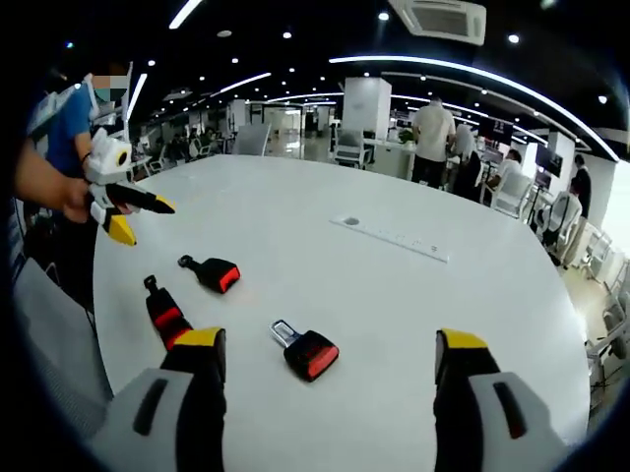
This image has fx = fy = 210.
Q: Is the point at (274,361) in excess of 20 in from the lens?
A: No
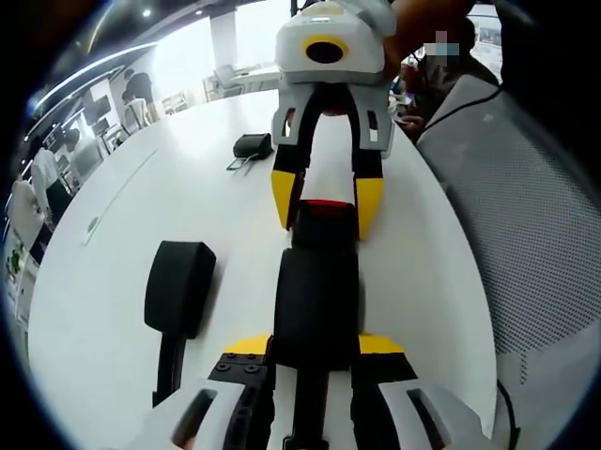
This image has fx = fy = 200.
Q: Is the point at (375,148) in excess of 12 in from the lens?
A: No
